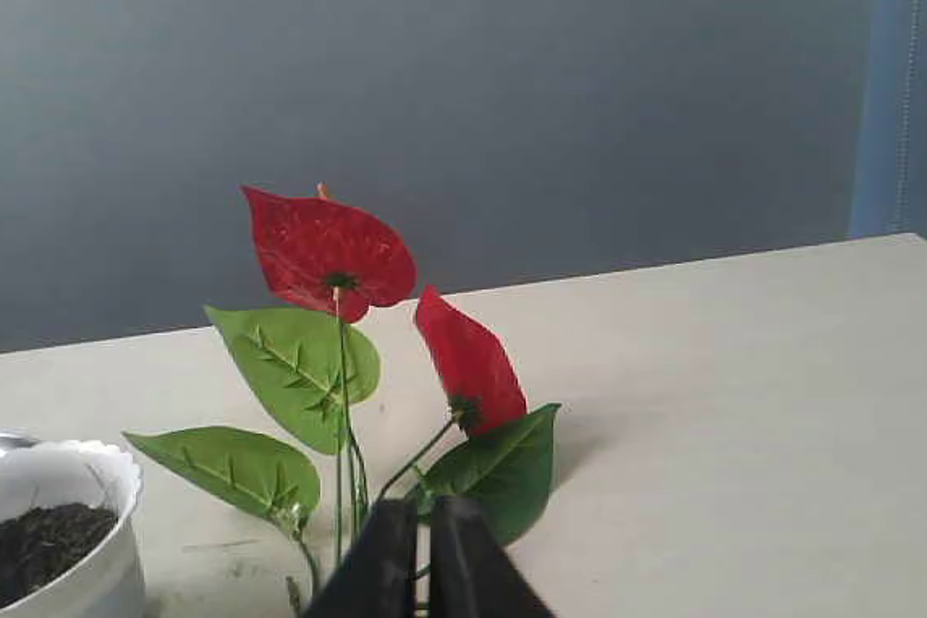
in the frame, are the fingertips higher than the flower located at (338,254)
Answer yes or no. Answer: No.
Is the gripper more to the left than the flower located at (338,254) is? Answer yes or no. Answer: no
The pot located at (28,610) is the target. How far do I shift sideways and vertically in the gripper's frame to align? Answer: Move the gripper 6 inches left and 5 inches down.
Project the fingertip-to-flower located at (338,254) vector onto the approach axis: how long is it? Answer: Looks like 13 inches.
